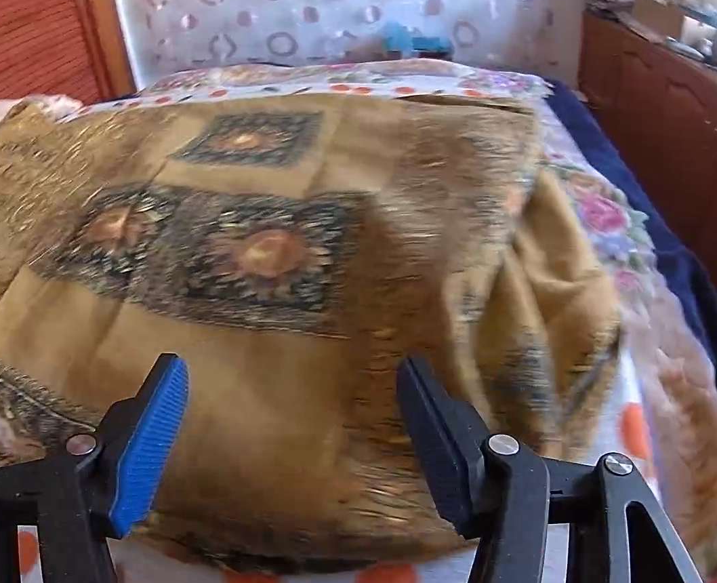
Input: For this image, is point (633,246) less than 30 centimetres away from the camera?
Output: No
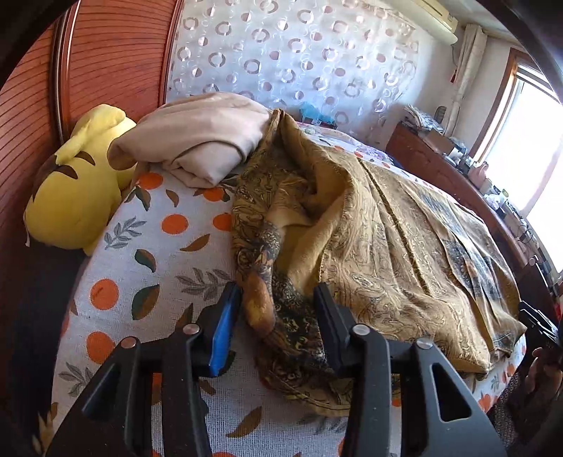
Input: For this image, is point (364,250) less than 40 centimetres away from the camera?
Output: Yes
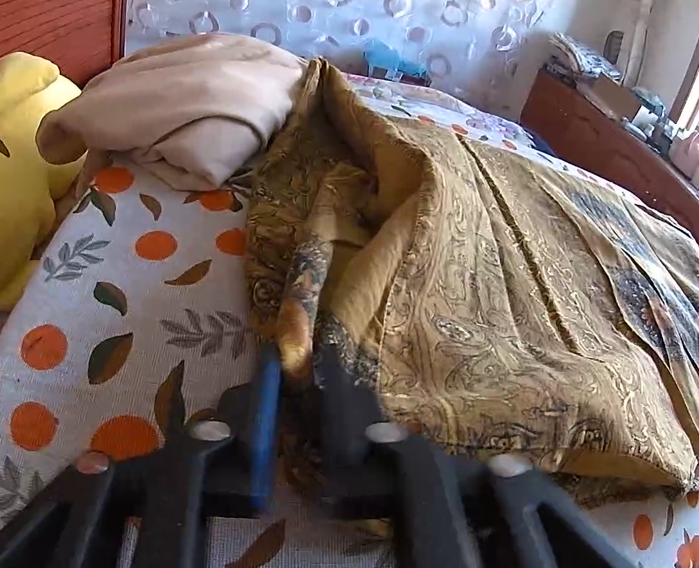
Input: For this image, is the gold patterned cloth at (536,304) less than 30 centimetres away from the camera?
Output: Yes
